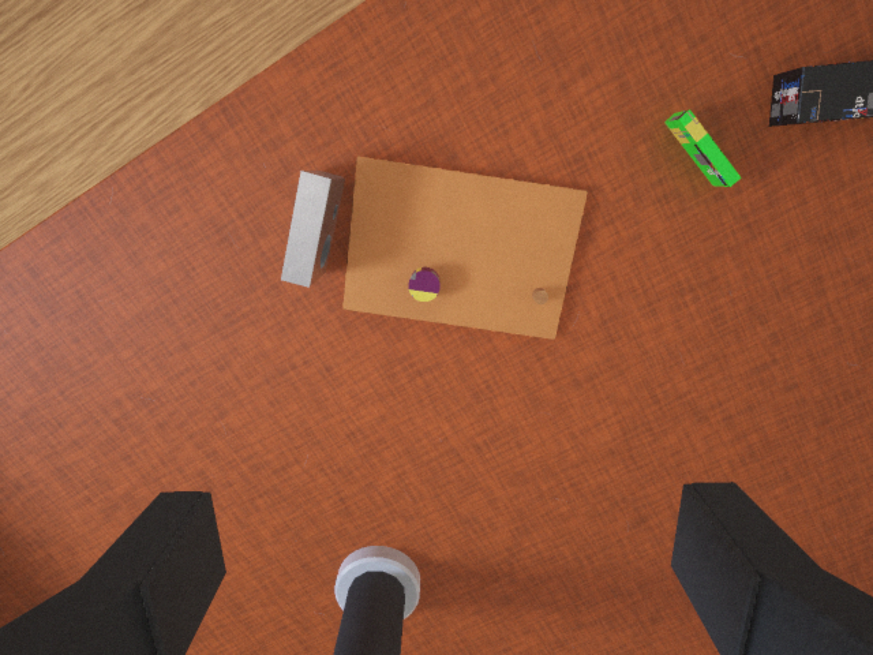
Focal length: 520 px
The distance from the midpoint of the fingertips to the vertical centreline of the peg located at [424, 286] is 0.027 m.
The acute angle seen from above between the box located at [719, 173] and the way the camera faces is 47°.
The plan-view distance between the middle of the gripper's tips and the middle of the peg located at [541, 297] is 0.088 m.
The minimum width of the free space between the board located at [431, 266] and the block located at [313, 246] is 0.009 m.
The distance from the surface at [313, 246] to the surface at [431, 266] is 0.106 m.
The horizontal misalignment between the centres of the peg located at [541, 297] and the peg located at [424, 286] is 0.102 m.
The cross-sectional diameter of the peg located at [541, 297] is 0.013 m.
